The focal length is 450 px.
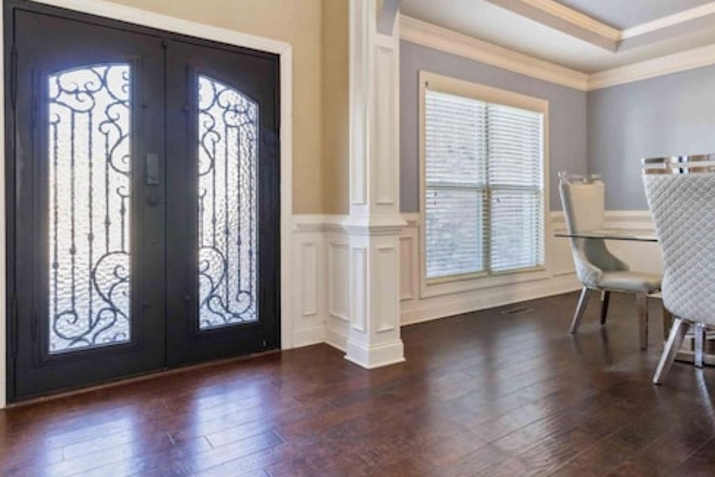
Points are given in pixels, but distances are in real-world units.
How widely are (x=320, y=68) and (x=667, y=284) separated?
248cm

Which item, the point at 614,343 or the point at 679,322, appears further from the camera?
the point at 614,343

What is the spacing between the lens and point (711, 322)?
2169 mm

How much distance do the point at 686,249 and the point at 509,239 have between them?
7.93 ft

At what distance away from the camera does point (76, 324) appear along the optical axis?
2349 millimetres

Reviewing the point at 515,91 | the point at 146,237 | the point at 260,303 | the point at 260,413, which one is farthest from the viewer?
the point at 515,91

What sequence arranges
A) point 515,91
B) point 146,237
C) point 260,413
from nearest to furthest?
point 260,413
point 146,237
point 515,91

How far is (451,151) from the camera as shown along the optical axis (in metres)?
4.11

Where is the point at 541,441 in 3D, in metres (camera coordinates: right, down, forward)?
(0.74, 0.82, 1.85)

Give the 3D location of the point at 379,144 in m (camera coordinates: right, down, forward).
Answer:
(0.13, -0.58, 2.76)

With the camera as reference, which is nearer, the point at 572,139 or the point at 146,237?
the point at 146,237

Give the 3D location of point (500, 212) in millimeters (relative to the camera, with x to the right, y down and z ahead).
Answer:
(1426, -257, 4513)

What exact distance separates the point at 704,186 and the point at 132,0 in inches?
119

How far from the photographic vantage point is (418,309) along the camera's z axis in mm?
3886

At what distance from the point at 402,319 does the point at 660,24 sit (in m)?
3.70

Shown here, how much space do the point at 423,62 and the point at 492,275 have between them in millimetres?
2097

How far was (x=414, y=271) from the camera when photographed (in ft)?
12.6

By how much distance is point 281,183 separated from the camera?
2.99 meters

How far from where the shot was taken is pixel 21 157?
2156mm

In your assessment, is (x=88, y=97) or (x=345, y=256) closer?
(x=88, y=97)

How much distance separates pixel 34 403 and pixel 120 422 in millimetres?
565

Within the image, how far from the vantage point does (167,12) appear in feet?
8.27

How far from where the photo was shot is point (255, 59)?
2849 mm
